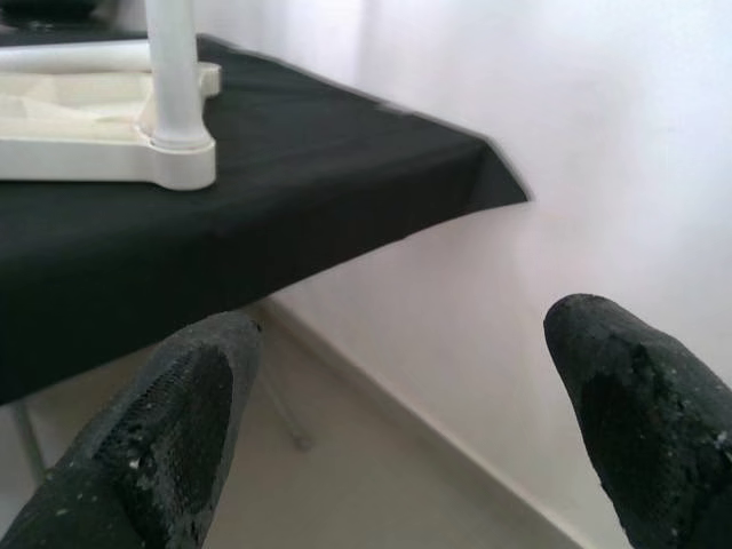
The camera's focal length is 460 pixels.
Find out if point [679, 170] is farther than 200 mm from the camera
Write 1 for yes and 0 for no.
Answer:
1
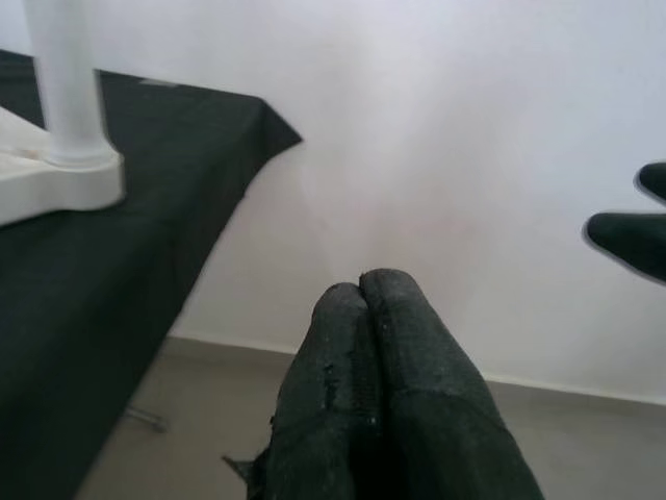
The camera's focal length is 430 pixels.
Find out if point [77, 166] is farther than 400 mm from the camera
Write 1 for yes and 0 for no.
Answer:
0
